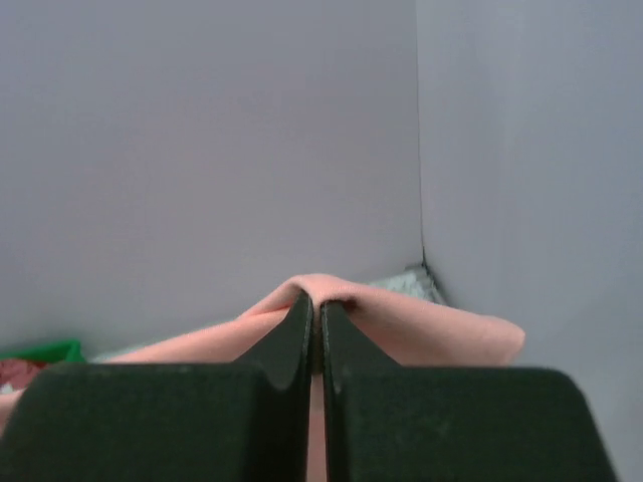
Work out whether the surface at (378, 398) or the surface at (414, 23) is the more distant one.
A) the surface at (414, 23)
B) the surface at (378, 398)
A)
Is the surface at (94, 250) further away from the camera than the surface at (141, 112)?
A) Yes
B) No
A)
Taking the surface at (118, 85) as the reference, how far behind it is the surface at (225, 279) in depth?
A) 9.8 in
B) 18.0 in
A)
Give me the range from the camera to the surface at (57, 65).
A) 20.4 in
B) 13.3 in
A)
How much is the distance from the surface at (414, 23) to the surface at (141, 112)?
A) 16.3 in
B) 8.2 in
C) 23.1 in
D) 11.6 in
A)
